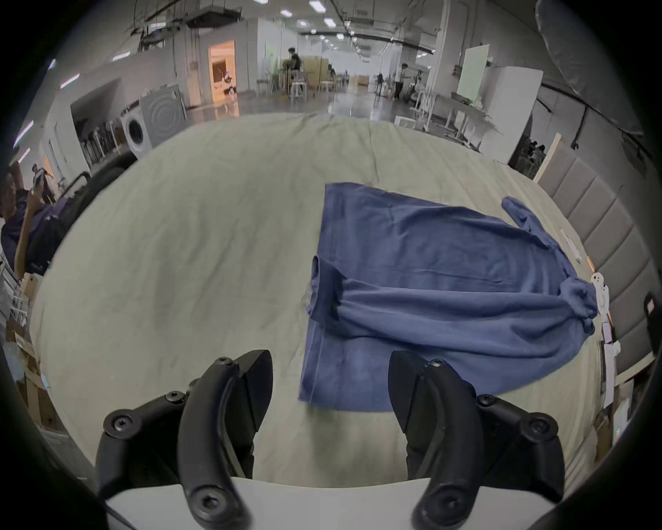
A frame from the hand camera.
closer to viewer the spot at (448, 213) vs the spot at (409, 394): the spot at (409, 394)
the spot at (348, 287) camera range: 7.4 inches
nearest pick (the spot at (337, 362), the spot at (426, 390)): the spot at (426, 390)
